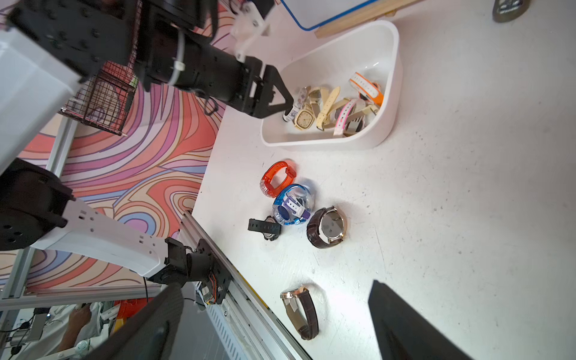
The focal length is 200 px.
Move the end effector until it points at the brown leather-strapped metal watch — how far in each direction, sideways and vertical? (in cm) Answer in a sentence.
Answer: Lining the jaws up with the brown leather-strapped metal watch requires a translation of 3.2 cm right and 22.4 cm down.
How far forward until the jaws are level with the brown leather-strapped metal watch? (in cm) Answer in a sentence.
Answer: For the fingertips to be even with the brown leather-strapped metal watch, the arm must advance 13.3 cm.
